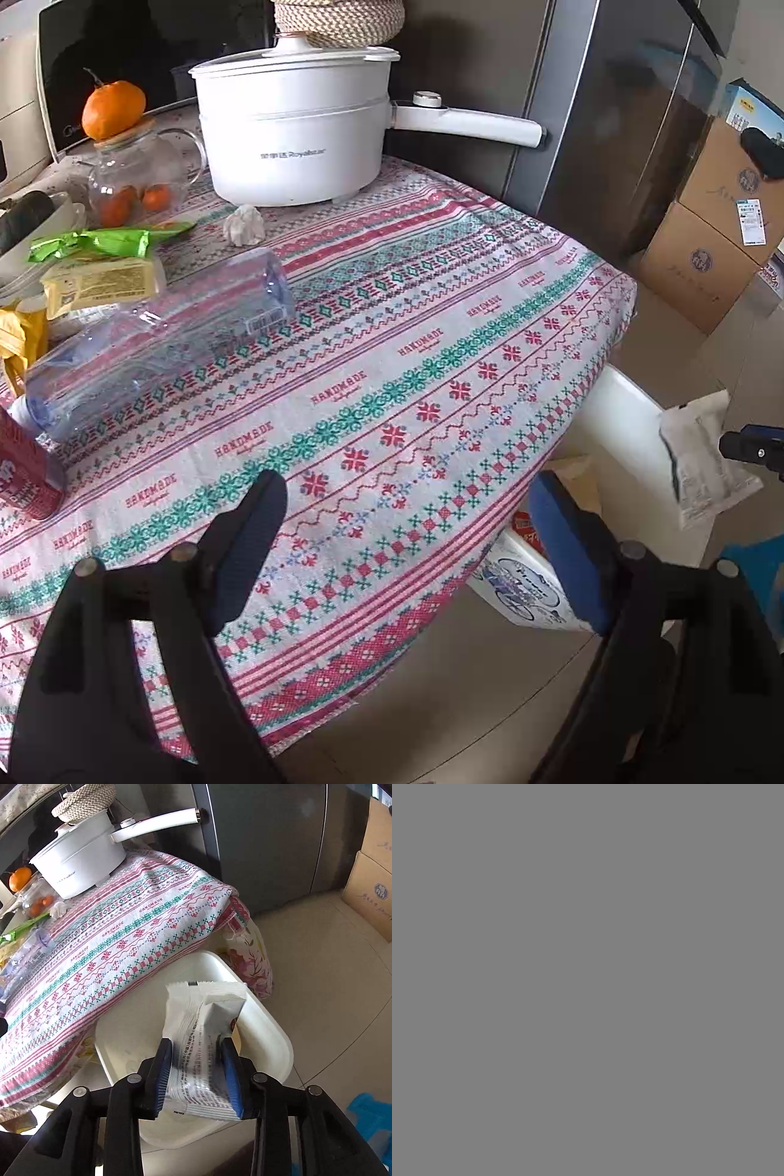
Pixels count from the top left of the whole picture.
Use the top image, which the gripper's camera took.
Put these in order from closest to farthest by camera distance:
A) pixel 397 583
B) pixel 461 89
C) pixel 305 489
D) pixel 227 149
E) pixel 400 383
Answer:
pixel 397 583 → pixel 305 489 → pixel 400 383 → pixel 227 149 → pixel 461 89

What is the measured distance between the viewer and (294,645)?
149 mm

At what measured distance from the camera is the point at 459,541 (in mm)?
190

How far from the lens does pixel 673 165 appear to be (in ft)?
2.127

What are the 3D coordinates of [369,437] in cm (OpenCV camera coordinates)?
(-1.3, 2.7, 22.3)

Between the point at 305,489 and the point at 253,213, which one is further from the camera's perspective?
the point at 253,213

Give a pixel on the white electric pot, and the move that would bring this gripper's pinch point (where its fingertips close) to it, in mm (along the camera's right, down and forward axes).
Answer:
(295, 132), offset (-99, -272, 147)

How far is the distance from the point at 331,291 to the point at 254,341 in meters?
0.077

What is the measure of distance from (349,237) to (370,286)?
79 millimetres

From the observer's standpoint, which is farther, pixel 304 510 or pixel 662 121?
pixel 662 121

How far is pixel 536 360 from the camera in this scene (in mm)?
265

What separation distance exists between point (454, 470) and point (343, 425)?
0.072 meters

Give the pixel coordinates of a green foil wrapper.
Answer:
[96,241]

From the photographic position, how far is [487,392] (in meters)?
0.247

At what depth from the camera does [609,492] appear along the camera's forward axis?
41.3 centimetres

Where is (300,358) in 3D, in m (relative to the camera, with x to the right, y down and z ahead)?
(-0.064, -0.024, 0.253)

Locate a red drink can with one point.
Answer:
(5, 465)

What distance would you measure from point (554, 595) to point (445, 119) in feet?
1.649

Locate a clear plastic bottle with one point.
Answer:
(163, 343)

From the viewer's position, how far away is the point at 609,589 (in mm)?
61

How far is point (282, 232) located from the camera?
33.9 cm

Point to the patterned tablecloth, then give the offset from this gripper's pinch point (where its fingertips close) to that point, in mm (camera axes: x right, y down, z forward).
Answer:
(423,337), offset (18, -71, 141)
